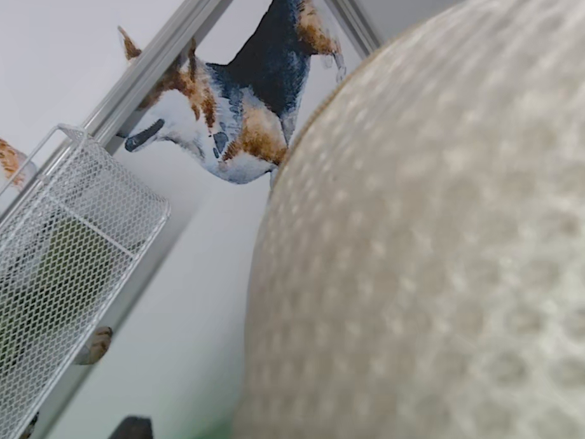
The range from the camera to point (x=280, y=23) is 24.6 inches.
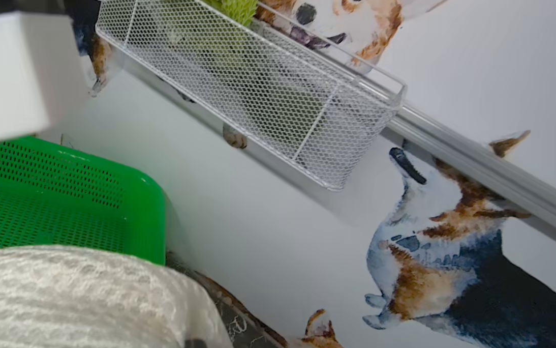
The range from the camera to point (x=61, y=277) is 3.8 inches.
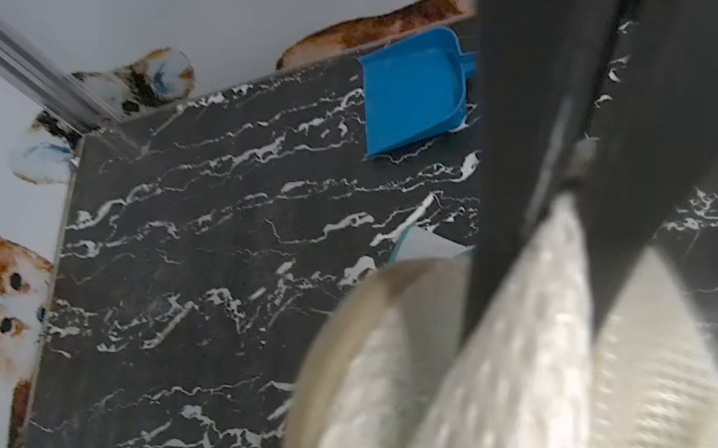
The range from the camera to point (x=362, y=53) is 26.1 inches.
